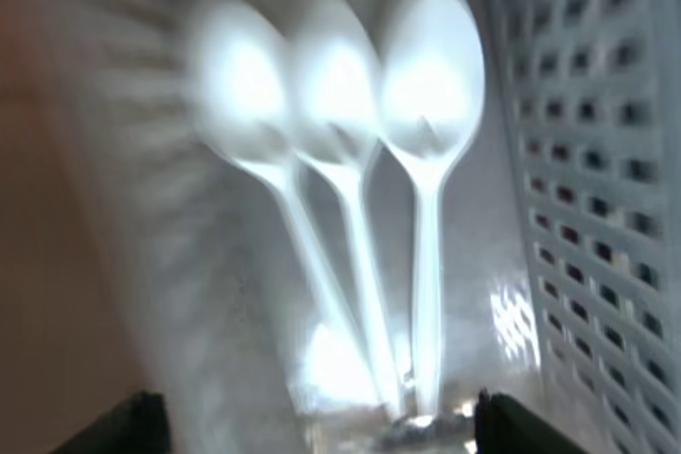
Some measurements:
Q1. Which side of the spoon seen at [237, 95] is the midpoint between the spoon seen at [237, 95] and the white plastic utensil seen at [431, 54], right or left? Answer in JSON.
A1. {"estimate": "right"}

Q2. Which side of the white plastic utensil seen at [431, 54], left or right from the camera's view, can a gripper come in from sideways with no risk of bumping the spoon seen at [237, 95]? Answer in JSON.
A2. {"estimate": "right"}

